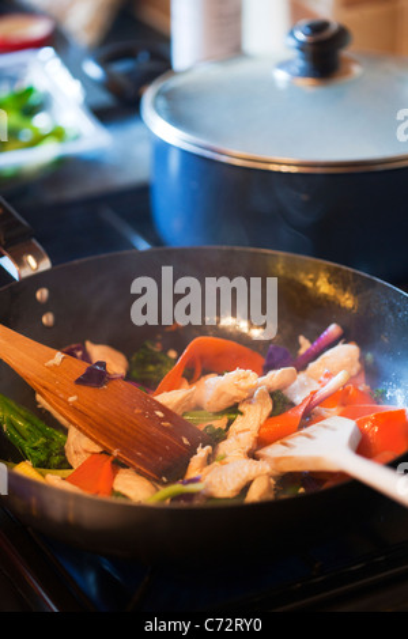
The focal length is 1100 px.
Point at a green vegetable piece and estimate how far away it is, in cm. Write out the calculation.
Position in the image: (211, 416)
Edges: (184, 418), (240, 412)
Size in pixels = √((240 − 184)² + (418 − 412)²) = 56 px
Physical size ≈ 3.9 cm
Distance = focal length × physical size ÷ size in pixels = 1100 × 3.9 ÷ 56 = 76.6 cm
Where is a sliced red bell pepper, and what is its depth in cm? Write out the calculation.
Position in the image: (211, 360)
Edges: (157, 388), (257, 352)
Size in pixels = √((257 − 157)² + (388 − 352)²) = 106 px
Physical size ≈ 7.9 cm
Distance = focal length × physical size ÷ size in pixels = 1100 × 7.9 ÷ 106 = 82.0 cm
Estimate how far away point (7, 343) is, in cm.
73.0
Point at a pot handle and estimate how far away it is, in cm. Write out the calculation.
Position in the image: (316, 49)
Edges: (290, 75), (339, 25)
Size in pixels = √((339 − 290)² + (75 − 25)²) = 70 px
Physical size ≈ 5.4 cm
Distance = focal length × physical size ÷ size in pixels = 1100 × 5.4 ÷ 70 = 84.9 cm
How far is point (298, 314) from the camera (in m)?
0.840
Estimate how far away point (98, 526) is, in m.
0.613
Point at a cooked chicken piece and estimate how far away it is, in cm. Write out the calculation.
Position in the image: (246, 426)
Edges: (227, 458), (267, 390)
Size in pixels = √((267 − 227)² + (458 − 390)²) = 79 px
Physical size ≈ 5.2 cm
Distance = focal length × physical size ÷ size in pixels = 1100 × 5.2 ÷ 79 = 72.4 cm
